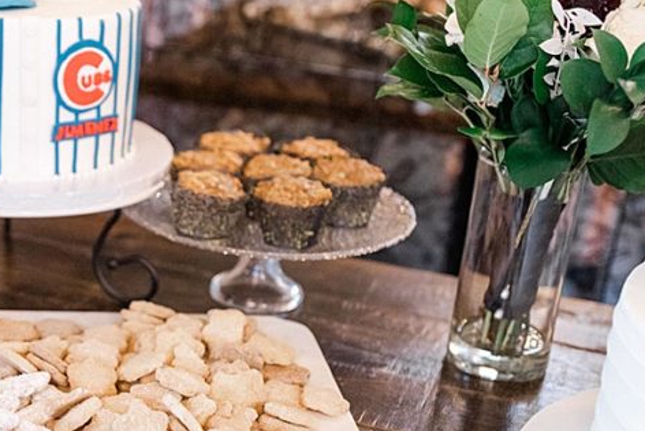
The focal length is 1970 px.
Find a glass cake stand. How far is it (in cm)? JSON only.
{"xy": [265, 257], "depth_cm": 180.0}
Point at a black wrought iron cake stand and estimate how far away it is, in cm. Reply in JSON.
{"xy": [10, 207], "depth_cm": 167.0}
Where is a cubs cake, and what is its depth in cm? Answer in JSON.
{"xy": [10, 56], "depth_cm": 166.9}
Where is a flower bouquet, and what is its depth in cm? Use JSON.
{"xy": [547, 127], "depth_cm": 156.6}
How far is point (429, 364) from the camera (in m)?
1.699
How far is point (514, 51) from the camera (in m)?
1.535
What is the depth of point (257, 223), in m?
1.780
